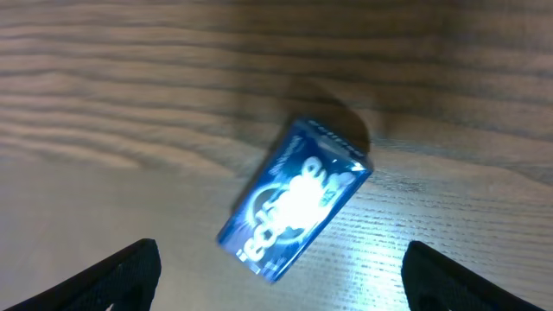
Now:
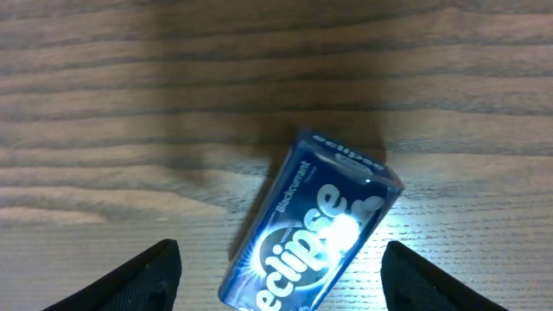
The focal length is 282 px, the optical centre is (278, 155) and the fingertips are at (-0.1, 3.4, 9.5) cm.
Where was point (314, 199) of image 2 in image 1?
[300, 168]
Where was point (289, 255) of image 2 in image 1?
[275, 212]
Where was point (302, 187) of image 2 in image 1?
[293, 157]
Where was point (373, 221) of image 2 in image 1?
[346, 196]
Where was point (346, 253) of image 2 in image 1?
[321, 218]
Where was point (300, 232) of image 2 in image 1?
[285, 194]
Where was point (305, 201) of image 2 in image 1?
[293, 168]
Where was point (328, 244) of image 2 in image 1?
[307, 207]
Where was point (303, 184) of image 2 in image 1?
[294, 154]
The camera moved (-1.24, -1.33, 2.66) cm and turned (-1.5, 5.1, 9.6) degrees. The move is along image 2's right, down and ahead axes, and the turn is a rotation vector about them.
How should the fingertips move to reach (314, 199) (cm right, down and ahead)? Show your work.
In image 1: (300, 168)
Lens distortion: small
With the camera's turn undone = (300, 168) rotated by (1.5, -5.1, -9.6) degrees = (276, 159)
Parallax in y = 159 - 199 = -40 px
Pixels from centre = 159 - 155 = 4 px
Depth = (focal length · move down - pixels from centre · move ahead) / parallax = (282 · (-1.33) - 4 · 2.66) / (-40) = (-375.06 - 10.64) / (-40) = -385.7 / (-40) = 9.6 cm
Right of the camera = (x - centre x) · depth / focal length = (314 - 278) · 9.6 / 282 = 1.2 cm
Down from the camera = (y - centre y) · depth / focal length = (199 - 155) · 9.6 / 282 = 1.5 cm
Offset = (right, down, depth) - fingertips = (1.2, 1.5, 9.6) - (-0.1, 3.4, 9.5) = (1.3, -1.9, 0.1) cm
Between the fingers? maybe
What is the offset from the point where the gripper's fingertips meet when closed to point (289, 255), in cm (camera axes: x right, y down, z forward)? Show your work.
In image 1: (275, 212)
Lens distortion: small
With the camera's turn undone = (275, 212) rotated by (1.5, -5.1, -9.6) degrees = (259, 206)
Parallax in y = 206 - 255 = -49 px
Pixels from centre = 206 - 155 = 51 px
Depth = (focal length · move down - pixels from centre · move ahead) / parallax = (282 · (-1.33) - 51 · 2.66) / (-49) = (-375.06 - 135.66) / (-49) = -510.72 / (-49) = 10.4 cm
Right of the camera = (x - centre x) · depth / focal length = (289 - 278) · 10.4 / 282 = 0.4 cm
Down from the camera = (y - centre y) · depth / focal length = (255 - 155) · 10.4 / 282 = 3.7 cm
Offset = (right, down, depth) - fingertips = (0.4, 3.7, 10.4) - (-0.1, 3.4, 9.5) = (0.5, 0.3, 0.9) cm
Between the fingers? maybe
